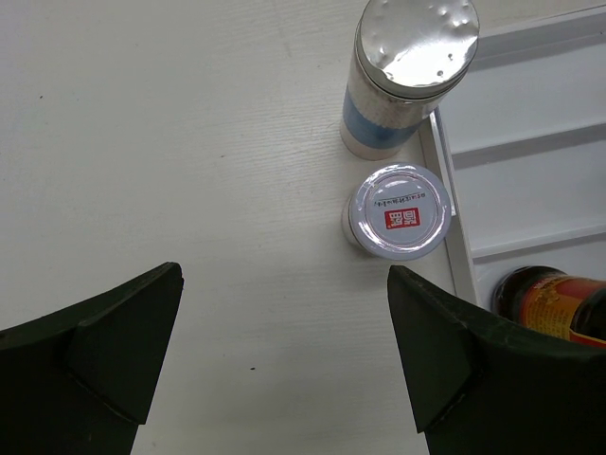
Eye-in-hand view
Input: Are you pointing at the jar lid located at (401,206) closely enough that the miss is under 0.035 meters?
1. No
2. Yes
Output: 1
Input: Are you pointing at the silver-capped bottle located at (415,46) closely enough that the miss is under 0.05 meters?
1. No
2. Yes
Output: 1
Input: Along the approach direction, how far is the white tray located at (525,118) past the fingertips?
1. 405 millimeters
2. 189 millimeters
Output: 2
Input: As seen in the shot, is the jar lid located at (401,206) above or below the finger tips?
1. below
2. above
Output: 2
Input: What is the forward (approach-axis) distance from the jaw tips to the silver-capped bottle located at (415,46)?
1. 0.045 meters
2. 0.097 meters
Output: 2
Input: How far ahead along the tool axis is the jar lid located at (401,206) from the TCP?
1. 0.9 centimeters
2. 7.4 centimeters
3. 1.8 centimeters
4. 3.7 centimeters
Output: 2
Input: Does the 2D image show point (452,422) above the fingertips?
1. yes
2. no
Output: 2
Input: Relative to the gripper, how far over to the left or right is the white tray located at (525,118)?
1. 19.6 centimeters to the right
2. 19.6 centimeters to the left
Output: 1
